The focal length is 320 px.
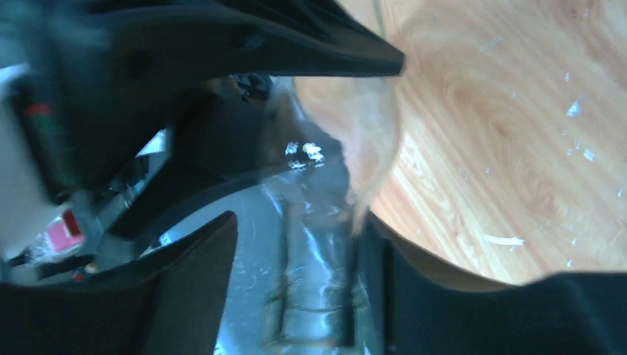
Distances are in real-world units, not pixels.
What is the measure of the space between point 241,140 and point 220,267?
0.07 meters

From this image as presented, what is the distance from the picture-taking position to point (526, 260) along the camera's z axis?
1.028ft

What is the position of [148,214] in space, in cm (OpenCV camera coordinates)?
(-6.3, 1.5, 12.4)

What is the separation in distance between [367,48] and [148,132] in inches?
3.58

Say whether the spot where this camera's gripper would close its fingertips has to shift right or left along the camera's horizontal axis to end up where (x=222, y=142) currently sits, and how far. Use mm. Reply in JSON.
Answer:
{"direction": "left", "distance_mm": 37}

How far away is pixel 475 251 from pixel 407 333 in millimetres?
313

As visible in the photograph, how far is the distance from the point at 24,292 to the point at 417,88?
1.194ft

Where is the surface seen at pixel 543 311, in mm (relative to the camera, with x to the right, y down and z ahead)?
(26, 15, 35)

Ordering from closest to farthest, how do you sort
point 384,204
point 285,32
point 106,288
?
point 106,288 → point 285,32 → point 384,204

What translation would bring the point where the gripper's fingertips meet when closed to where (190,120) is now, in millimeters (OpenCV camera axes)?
(-53, -47, 7)

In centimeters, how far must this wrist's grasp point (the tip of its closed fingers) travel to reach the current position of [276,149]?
3.6

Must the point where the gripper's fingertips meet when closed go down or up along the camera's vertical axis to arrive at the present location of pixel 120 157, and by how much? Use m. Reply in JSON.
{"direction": "up", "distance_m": 0.026}

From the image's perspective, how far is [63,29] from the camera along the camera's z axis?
6.5 centimetres

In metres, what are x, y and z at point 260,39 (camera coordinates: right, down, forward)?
(-0.015, -0.040, 0.094)

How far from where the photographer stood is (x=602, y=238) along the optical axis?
0.28 m

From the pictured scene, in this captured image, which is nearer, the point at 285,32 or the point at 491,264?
the point at 285,32

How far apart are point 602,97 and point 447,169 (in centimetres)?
13.8

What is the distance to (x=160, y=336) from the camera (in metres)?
0.07

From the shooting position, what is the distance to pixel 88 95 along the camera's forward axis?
0.08 meters

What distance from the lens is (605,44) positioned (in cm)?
25.7

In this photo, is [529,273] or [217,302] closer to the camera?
[217,302]

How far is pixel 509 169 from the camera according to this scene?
0.31 metres

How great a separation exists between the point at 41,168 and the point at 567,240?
38.1 cm

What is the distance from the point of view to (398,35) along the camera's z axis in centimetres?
35.4

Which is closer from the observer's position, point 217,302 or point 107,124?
point 107,124

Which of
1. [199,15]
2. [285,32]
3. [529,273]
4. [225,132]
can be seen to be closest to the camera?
[199,15]

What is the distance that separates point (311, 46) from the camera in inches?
4.19
